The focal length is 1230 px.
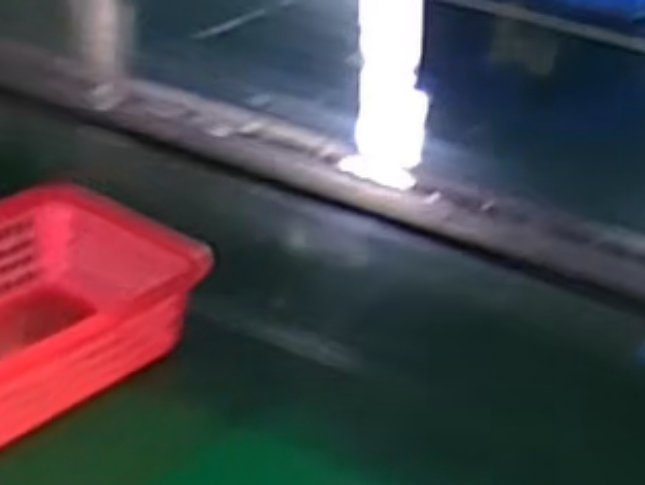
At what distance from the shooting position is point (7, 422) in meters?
0.700

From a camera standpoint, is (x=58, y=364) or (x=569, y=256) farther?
(x=569, y=256)

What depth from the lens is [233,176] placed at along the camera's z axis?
1.026 metres

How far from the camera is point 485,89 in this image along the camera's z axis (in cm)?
153.2

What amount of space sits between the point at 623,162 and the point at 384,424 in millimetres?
896

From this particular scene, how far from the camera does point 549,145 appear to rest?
5.007ft

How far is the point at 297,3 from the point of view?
1.433 m

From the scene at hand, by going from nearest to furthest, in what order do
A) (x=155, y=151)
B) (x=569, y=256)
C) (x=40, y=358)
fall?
(x=40, y=358) < (x=569, y=256) < (x=155, y=151)

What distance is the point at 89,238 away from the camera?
865 mm

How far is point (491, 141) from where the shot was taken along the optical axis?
1555 mm

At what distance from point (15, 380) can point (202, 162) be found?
0.376 meters

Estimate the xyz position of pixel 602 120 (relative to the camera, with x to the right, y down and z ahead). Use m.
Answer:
(0.344, -0.150, 1.489)

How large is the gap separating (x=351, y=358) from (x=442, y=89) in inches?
31.89

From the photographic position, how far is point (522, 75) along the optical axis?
150.1 centimetres

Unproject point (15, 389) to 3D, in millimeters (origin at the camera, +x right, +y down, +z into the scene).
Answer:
(-160, 77, 699)

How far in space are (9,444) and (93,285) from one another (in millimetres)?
173

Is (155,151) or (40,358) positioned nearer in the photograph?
(40,358)

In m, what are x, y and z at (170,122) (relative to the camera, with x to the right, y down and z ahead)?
(-0.127, -0.103, 1.087)

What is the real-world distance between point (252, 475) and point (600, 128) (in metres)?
0.938

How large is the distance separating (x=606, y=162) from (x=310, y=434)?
91.2cm

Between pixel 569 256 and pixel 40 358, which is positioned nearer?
pixel 40 358

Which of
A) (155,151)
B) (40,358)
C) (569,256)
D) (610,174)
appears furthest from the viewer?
(610,174)

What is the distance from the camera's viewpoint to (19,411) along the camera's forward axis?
70.5cm
